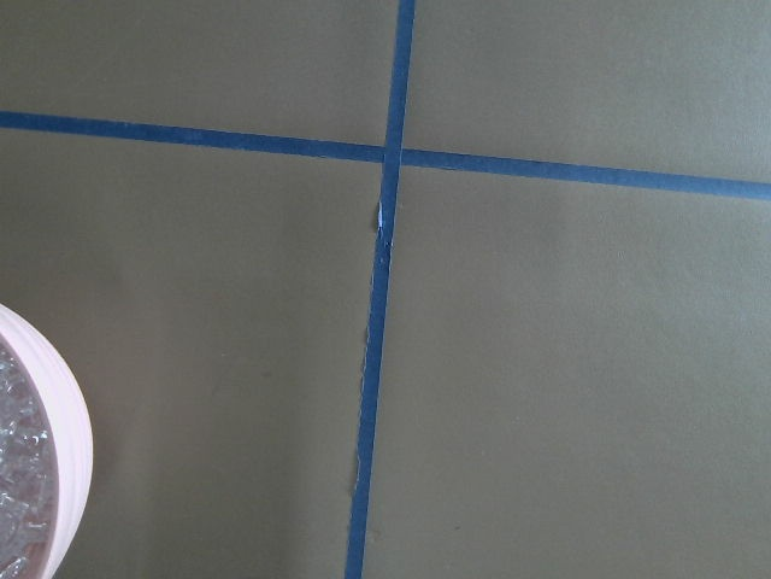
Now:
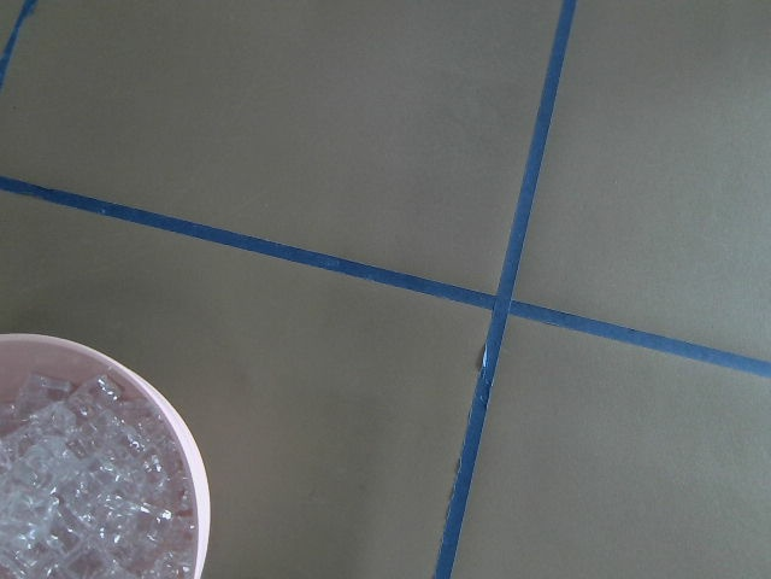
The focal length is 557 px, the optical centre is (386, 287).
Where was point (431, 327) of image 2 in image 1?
[317, 192]
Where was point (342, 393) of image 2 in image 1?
[229, 279]
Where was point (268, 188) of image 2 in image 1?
[103, 59]
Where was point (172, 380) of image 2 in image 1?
[37, 295]
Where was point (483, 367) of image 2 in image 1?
[380, 227]
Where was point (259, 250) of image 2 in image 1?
[107, 133]
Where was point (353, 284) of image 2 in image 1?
[222, 156]
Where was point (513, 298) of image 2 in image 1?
[404, 146]
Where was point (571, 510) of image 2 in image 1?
[491, 362]
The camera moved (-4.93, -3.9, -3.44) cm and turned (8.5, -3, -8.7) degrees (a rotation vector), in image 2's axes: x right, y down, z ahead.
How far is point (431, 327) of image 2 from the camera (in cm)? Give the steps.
In image 1: (317, 192)
Lens distortion: small
Corrected for the turn = (317, 192) rotated by (-8.5, 3, 8.7) degrees = (356, 269)
Disparity in x = 356 - 431 = -75 px
Pixels from centre = 356 - 386 = -30 px
Depth = (focal length * move right - pixels from centre * move ahead) / disparity = (557 * (-4.93) - (-30) * (-3.44)) / (-75) = (-2746.01 - 103.2) / (-75) = -2849.21 / (-75) = 38.0 cm
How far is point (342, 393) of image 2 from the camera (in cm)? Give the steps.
In image 1: (229, 279)
Lens distortion: small
Corrected for the turn = (229, 279) rotated by (-8.5, 3, 8.7) degrees = (256, 340)
Disparity in x = 256 - 342 = -86 px
Pixels from centre = 256 - 386 = -130 px
Depth = (focal length * move right - pixels from centre * move ahead) / disparity = (557 * (-4.93) - (-130) * (-3.44)) / (-86) = (-2746.01 - 447.2) / (-86) = -3193.21 / (-86) = 37.1 cm
